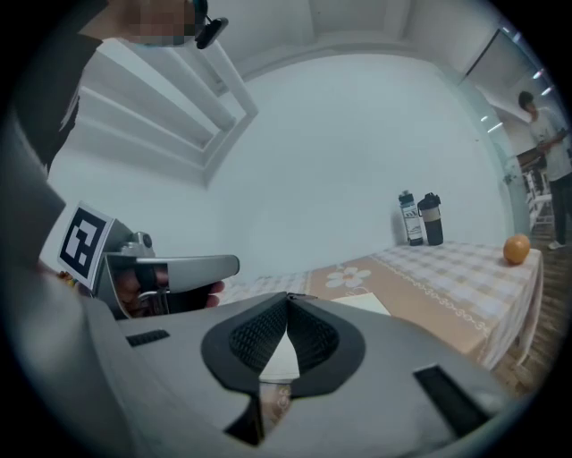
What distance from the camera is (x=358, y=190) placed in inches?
25.76

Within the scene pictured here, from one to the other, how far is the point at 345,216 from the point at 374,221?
159mm

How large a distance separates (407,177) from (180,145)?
145.6cm

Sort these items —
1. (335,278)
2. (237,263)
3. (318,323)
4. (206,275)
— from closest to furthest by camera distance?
(318,323) < (206,275) < (237,263) < (335,278)

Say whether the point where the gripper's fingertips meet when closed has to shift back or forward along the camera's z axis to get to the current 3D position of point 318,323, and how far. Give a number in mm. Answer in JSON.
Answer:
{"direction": "back", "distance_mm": 42}

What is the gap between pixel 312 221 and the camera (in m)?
0.703

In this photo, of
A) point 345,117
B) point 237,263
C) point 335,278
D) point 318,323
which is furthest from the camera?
point 345,117

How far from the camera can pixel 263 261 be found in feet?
2.482

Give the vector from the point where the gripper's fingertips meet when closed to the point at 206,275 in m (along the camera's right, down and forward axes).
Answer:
(-0.076, -0.002, 0.015)

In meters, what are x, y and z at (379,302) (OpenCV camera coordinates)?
(0.226, 0.187, 0.265)

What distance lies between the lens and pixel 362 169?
2.133 feet

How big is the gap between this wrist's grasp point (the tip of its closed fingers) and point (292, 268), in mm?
641

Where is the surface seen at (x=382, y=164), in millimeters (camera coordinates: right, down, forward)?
(536, -350, 625)

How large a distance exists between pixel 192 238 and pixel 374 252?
3.325ft

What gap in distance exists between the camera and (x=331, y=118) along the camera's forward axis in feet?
2.251

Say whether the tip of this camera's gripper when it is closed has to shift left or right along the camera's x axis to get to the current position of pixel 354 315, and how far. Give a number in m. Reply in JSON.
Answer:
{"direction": "right", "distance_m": 0.046}

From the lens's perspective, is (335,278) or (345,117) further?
(345,117)

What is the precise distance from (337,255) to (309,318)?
25.91 inches

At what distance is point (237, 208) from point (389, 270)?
0.825m

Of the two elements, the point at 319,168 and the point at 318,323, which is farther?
the point at 319,168

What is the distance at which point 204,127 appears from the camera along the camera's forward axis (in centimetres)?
78.2

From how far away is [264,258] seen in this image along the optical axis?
75.5 cm

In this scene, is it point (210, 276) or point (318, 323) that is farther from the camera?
point (210, 276)

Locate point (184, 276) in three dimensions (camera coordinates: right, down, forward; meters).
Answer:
(-0.096, 0.047, 0.104)

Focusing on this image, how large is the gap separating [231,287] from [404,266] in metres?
0.827

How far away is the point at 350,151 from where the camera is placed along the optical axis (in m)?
0.663

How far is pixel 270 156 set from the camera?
2.500 ft
